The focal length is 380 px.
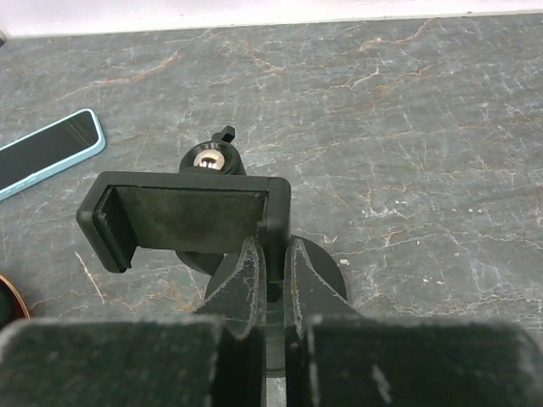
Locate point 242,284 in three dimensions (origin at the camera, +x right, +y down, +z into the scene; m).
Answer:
(-0.007, 0.021, 0.099)

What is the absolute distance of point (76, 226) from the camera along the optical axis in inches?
15.27

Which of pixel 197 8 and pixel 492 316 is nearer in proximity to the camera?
pixel 492 316

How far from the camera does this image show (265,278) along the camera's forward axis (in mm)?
103

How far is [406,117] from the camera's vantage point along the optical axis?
38.5cm

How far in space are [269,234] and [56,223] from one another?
35.0 cm

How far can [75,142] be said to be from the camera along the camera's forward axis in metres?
0.444

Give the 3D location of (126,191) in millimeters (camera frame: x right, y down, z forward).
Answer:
(-52, -4, 138)

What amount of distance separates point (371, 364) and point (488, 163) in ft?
1.189

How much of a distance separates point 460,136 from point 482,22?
0.195 m

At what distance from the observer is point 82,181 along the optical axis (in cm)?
42.3

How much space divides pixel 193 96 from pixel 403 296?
33.8cm

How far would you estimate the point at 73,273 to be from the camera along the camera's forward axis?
0.357m

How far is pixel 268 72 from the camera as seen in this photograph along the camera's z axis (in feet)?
1.532

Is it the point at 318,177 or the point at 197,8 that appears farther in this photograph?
the point at 197,8

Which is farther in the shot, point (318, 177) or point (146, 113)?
point (146, 113)

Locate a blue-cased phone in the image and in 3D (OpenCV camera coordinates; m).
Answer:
(39, 156), at (-0.269, -0.055, 0.442)

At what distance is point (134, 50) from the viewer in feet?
1.822
